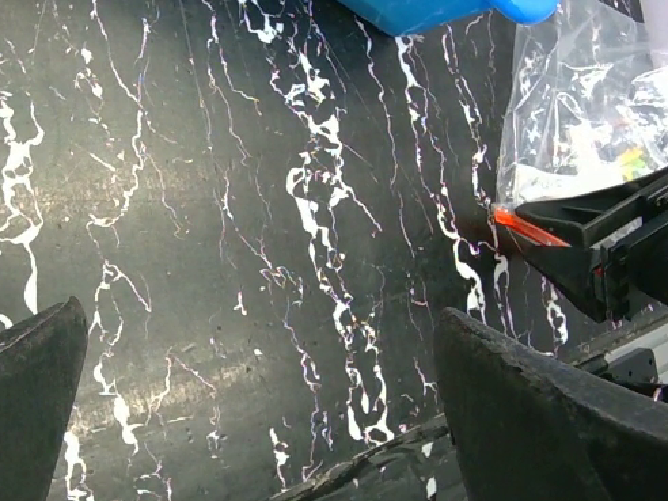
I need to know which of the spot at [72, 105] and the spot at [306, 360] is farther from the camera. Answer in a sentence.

Seen from the camera, of the spot at [72, 105] and the spot at [306, 360] the further one is the spot at [306, 360].

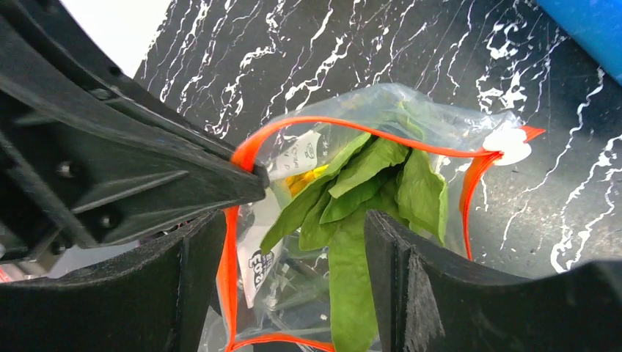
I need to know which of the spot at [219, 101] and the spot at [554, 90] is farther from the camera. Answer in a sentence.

Seen from the camera, of the spot at [219, 101] and the spot at [554, 90] the further one is the spot at [219, 101].

